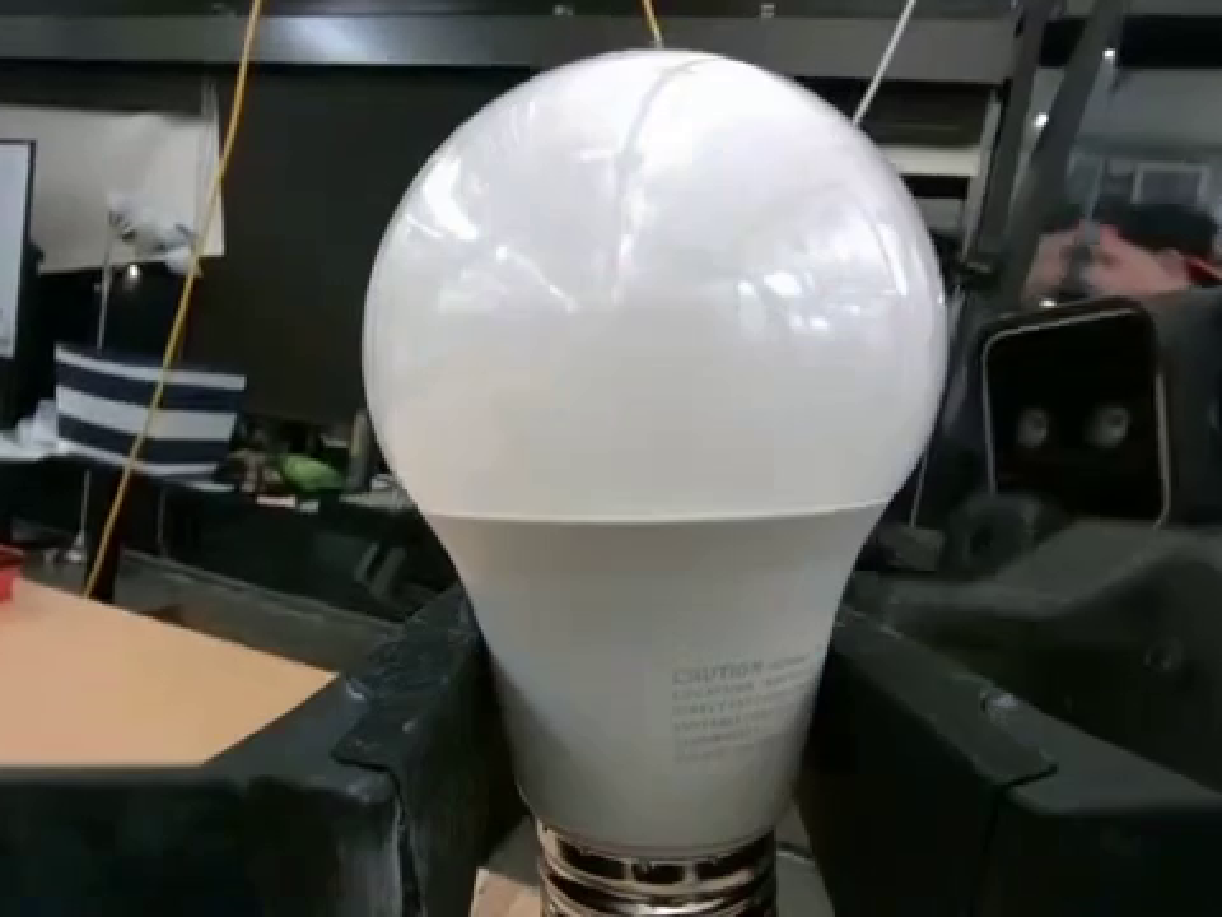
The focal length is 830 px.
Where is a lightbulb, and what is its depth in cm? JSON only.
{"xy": [658, 340], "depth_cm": 5.9}
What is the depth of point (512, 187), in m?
0.062
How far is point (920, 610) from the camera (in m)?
0.129
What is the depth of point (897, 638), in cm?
8.2
